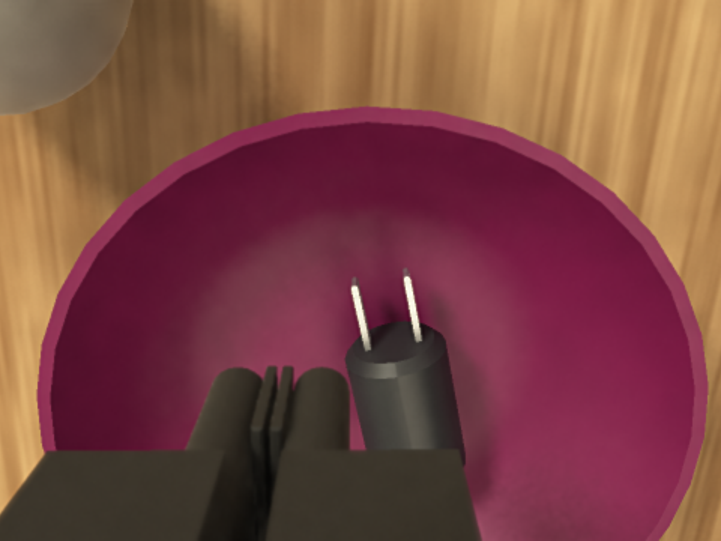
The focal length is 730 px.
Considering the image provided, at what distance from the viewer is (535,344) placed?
196 mm

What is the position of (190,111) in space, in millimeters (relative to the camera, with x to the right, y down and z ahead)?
(-42, -39, 180)

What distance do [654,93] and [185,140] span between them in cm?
11.5

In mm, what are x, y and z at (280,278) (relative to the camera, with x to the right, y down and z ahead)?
(-21, 2, 192)

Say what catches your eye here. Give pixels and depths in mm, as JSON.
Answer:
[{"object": "plug", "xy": [403, 383], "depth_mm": 173}, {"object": "bowl", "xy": [487, 274], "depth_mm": 191}]

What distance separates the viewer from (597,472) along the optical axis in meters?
0.192

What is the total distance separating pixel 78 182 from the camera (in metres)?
0.186

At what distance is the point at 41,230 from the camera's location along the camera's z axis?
0.191 meters

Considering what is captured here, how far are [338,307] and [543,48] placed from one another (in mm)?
82

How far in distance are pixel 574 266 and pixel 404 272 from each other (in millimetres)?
40

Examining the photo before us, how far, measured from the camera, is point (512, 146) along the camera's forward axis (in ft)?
0.470

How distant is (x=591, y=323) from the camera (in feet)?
0.598

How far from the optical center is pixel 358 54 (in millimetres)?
175

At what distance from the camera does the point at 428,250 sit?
18.8 cm

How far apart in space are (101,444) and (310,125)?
0.098 metres
